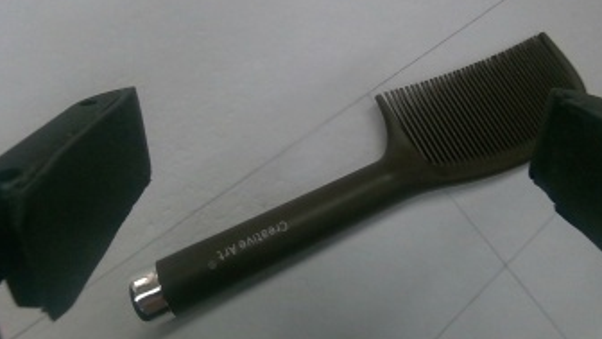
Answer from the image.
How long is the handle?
9.5 centimeters
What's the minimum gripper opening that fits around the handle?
1.7 centimeters
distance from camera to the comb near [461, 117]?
17.2 centimeters
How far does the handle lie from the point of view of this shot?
12.7 centimeters
